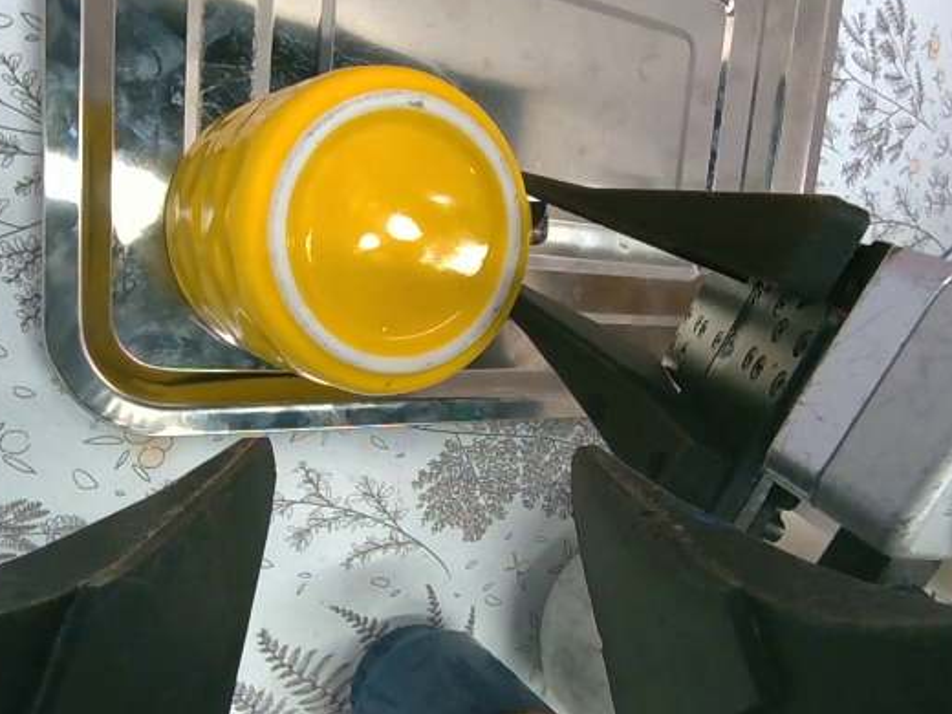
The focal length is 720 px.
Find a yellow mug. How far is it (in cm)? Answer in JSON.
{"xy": [350, 216], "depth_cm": 17.1}
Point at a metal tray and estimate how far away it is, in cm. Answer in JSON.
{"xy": [650, 54], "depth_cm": 31.3}
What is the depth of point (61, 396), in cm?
22.6
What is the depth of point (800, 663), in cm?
5.8
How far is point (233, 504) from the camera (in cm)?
12.1
